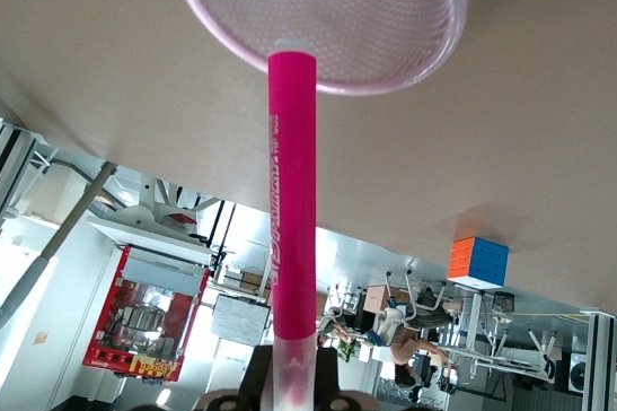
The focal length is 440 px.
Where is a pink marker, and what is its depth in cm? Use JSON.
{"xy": [291, 213], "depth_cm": 13.2}
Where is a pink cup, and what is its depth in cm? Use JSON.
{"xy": [318, 3], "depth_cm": 17.5}
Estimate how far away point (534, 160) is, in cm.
37.0
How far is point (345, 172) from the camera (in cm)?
50.2
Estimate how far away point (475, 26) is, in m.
0.25
